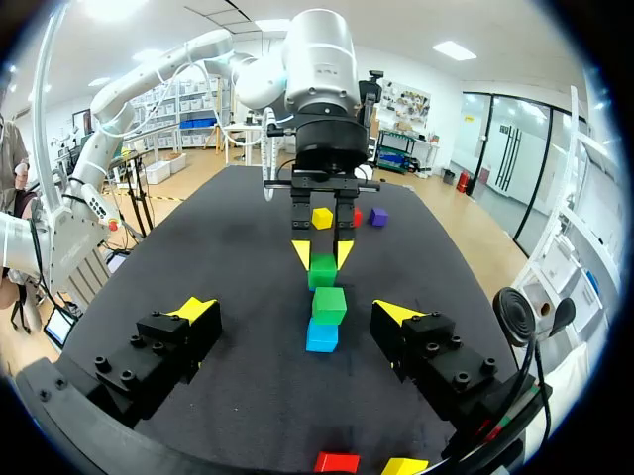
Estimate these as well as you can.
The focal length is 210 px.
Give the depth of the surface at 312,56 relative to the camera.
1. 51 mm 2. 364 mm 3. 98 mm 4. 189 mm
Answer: 4
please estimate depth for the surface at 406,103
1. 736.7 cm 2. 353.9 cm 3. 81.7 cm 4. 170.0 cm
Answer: 2
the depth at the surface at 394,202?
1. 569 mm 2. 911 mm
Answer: 1
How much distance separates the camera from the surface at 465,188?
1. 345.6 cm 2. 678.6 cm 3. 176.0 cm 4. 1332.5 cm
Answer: 1
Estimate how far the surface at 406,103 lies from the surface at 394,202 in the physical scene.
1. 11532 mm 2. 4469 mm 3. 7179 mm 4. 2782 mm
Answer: 2
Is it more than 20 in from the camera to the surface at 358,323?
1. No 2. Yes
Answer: 1
